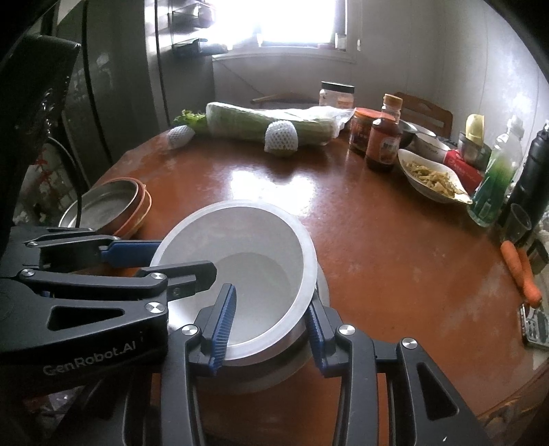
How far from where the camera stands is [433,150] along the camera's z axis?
1.238ft

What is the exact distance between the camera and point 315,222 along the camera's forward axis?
26.0cm

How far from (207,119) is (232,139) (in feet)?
0.254

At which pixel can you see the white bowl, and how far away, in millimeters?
(247, 264), 162 millimeters

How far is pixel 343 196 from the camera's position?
11.74 inches

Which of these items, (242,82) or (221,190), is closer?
(221,190)

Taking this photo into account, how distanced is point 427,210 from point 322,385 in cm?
31.1

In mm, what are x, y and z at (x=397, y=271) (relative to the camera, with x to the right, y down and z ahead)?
(143, 42, 206)

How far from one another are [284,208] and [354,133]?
10.69 inches

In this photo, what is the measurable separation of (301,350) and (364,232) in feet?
0.593

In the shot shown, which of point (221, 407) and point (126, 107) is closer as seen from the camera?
point (221, 407)

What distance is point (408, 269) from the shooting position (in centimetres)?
20.7

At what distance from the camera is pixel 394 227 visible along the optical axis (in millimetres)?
254

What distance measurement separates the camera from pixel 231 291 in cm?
10.9

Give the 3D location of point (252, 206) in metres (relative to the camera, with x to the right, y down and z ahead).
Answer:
(-0.013, -0.020, 0.146)

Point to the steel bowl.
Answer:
(295,343)

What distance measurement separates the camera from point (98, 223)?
0.726 feet

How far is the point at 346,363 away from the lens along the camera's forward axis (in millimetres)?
63

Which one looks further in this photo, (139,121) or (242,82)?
(242,82)
